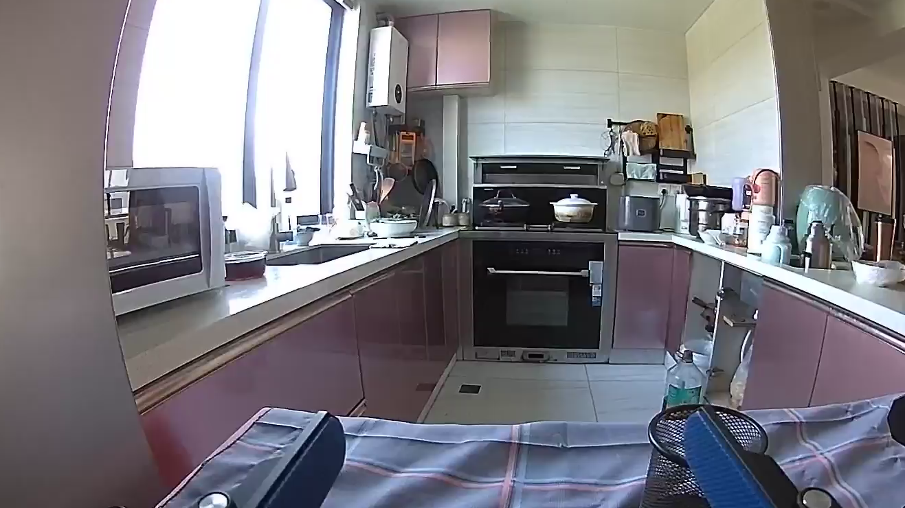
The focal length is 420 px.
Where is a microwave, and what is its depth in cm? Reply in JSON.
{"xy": [165, 222], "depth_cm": 56.2}
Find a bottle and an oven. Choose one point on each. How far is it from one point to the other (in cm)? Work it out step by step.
Bottle: at (684, 377), depth ≈ 176.7 cm
Oven: at (543, 287), depth ≈ 245.5 cm
Offset in the image plane ≈ 72.2 cm
Depth offset = 245.5 − 176.7 = 68.8 cm
Distance = √(offset in the image plane² + depth offset²) = √(72.2² + 68.8²) = 99.7 cm
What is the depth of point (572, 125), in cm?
276.1
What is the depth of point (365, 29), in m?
2.08
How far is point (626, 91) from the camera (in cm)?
267.6
